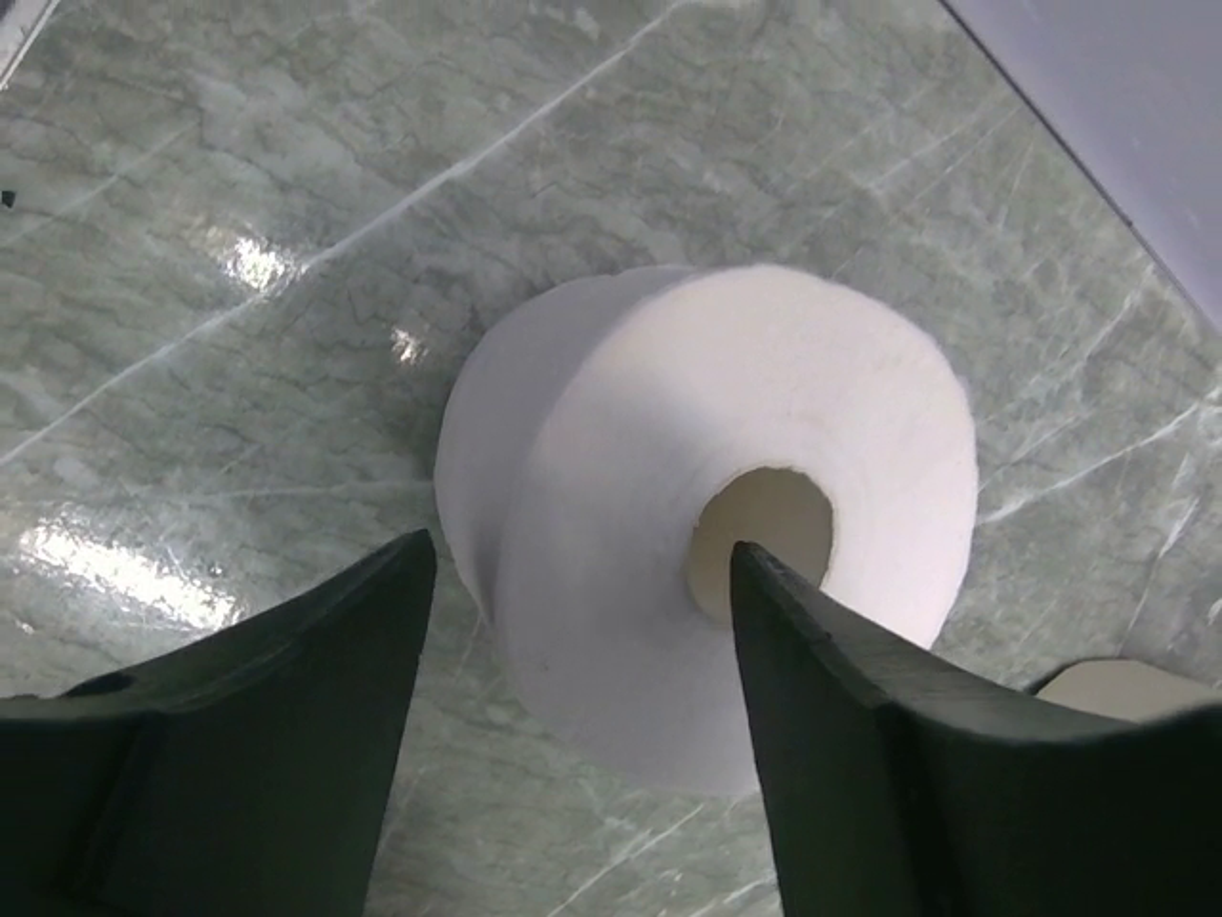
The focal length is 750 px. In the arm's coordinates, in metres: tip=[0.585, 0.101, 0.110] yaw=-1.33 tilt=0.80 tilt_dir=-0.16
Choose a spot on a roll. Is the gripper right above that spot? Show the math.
Roll: at (652, 419)
Spot straight below the gripper: (578, 552)
Gap right in the picture ~ 0.009 m
Gap up in the picture ~ 0.028 m
Picture right, in the arm's axes = (cos(yaw), sin(yaw)) = (cos(-1.33), sin(-1.33)) = (0.238, -0.971)
Picture up, in the arm's axes = (-sin(yaw), cos(yaw)) = (0.971, 0.238)
Move = gap right * picture right + gap up * picture up = 0.009 * (0.238, -0.971) + 0.028 * (0.971, 0.238) = (0.029, -0.002) m
New position = tip + move = (0.585, 0.101) + (0.029, -0.002) = (0.614, 0.099) m
Length of the move = sqrt(0.029**2 + (-0.002)**2) = 0.029 m
Lined up (within 0.02 m)? 0.029 >= 0.02, so no
